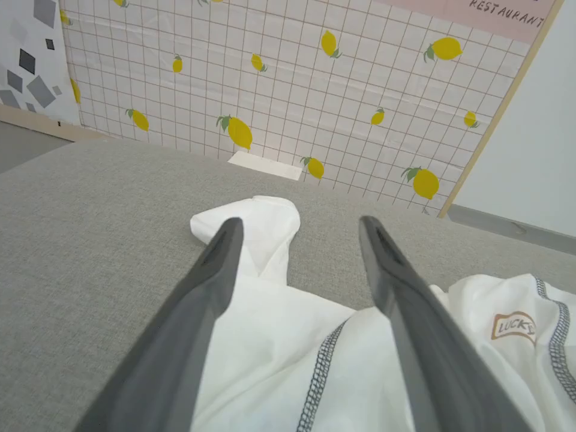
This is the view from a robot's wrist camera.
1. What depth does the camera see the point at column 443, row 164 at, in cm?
84.2 cm
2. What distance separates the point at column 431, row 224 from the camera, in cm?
38.7 cm
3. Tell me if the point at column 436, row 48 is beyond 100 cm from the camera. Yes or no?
No
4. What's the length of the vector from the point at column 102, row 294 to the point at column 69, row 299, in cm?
2.1 cm
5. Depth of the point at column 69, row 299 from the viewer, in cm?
20.3 cm
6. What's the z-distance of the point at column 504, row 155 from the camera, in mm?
977 mm
